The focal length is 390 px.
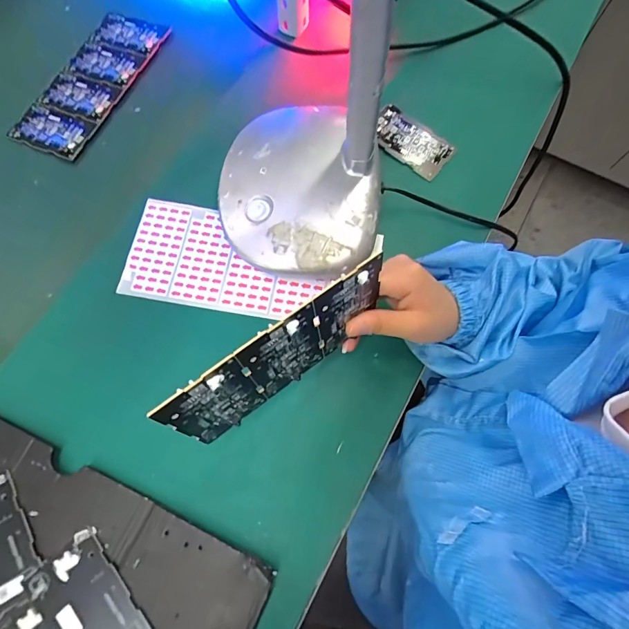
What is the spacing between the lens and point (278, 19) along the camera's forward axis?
18.71 inches

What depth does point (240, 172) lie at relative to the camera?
1.274ft

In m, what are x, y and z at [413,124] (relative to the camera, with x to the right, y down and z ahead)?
(0.116, -0.222, 0.451)

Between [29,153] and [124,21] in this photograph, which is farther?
[124,21]

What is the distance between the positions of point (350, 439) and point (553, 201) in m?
1.254

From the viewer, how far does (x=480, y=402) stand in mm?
325

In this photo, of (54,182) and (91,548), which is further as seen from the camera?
(54,182)

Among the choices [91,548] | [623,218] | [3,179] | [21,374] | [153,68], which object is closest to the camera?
[91,548]

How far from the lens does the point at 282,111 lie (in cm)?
41.2

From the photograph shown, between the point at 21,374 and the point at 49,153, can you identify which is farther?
the point at 49,153

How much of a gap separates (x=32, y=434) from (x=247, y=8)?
55.6cm

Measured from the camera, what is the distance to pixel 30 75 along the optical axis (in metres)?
0.491

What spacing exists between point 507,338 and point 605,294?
0.243 feet

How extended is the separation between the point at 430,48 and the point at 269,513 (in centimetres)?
56.8

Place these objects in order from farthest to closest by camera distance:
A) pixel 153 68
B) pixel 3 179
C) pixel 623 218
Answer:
pixel 623 218 > pixel 153 68 > pixel 3 179

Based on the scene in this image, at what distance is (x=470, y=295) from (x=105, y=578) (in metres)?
0.368

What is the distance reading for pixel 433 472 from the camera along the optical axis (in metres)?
0.284

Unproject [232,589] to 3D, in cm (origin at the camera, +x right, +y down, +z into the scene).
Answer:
(-6.2, 21.0, 29.4)

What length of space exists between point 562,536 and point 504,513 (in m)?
0.036

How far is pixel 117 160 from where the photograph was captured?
0.470 m

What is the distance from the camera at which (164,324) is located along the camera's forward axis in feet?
1.246

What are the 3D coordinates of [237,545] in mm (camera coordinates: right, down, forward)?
(-64, 191, 319)

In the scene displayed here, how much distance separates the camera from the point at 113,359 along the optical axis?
368mm
